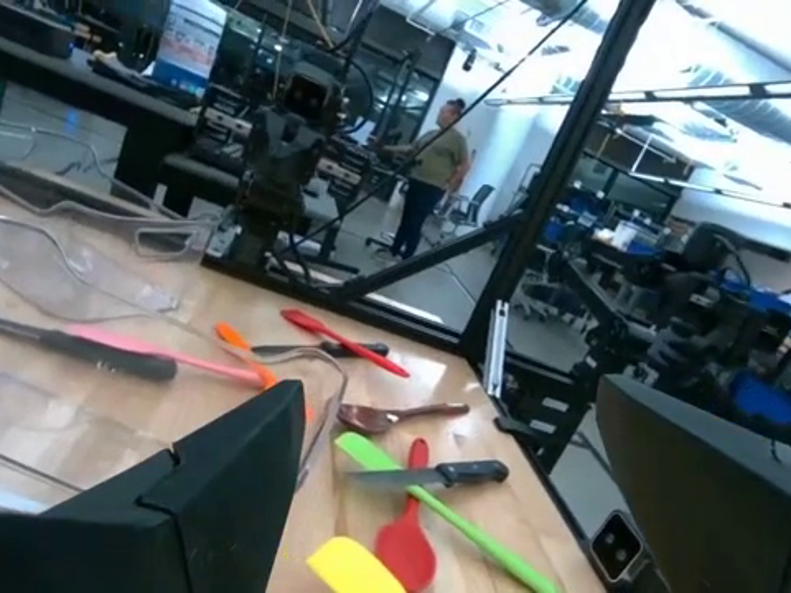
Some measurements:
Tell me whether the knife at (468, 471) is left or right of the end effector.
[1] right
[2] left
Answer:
[1]
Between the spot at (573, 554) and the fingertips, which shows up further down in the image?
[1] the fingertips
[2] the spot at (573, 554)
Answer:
[2]
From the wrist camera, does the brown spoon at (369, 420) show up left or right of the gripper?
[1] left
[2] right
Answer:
[1]
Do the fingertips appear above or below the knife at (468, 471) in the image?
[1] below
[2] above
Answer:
[2]
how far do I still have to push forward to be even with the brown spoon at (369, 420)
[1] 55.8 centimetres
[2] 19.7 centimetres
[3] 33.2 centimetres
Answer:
[3]
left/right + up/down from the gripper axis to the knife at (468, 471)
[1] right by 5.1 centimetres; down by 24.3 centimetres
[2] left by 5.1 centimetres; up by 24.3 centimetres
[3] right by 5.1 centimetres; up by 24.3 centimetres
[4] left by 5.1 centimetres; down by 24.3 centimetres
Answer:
[1]
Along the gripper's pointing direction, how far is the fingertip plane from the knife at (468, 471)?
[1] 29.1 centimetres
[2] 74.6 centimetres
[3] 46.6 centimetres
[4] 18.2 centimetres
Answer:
[1]
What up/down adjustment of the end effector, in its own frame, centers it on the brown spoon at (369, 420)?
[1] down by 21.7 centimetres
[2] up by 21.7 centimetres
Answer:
[1]
